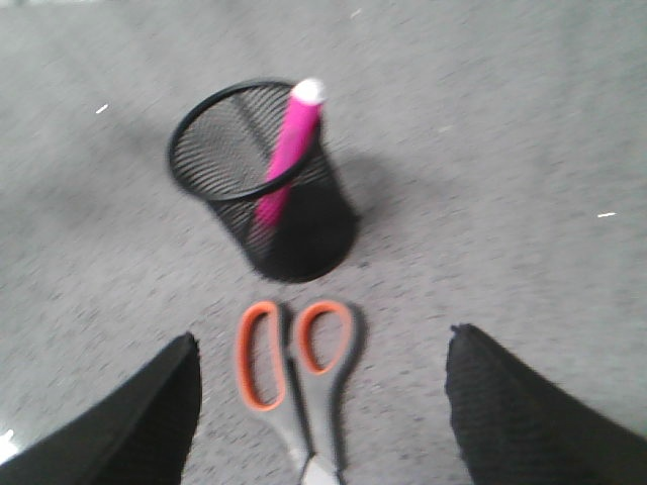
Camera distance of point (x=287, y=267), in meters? 0.303 meters
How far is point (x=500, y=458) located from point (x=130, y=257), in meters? 0.334 meters
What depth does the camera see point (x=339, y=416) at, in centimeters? 26.1 centimeters
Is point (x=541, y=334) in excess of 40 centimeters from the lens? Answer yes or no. No
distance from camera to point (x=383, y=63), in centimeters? 42.2 centimeters
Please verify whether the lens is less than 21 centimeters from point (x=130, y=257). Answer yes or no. No
